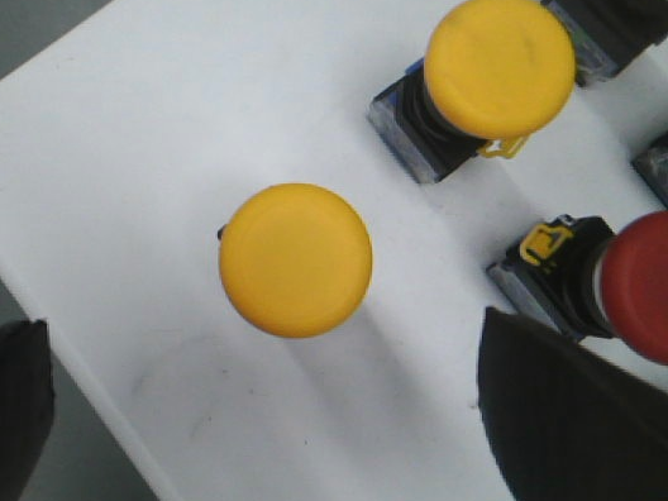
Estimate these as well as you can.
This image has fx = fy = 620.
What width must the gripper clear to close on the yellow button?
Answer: About 1.5in.
